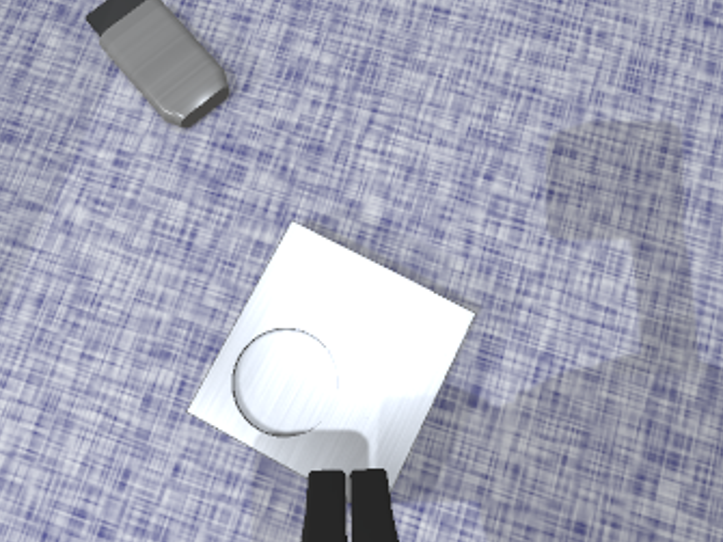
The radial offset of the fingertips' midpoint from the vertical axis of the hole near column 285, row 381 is 30 millimetres.
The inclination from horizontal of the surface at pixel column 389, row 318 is 0 degrees.
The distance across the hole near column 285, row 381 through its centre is 31 millimetres.
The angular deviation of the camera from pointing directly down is 11 degrees.
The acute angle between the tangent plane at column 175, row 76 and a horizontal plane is 0 degrees.
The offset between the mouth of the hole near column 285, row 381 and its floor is 4 millimetres.
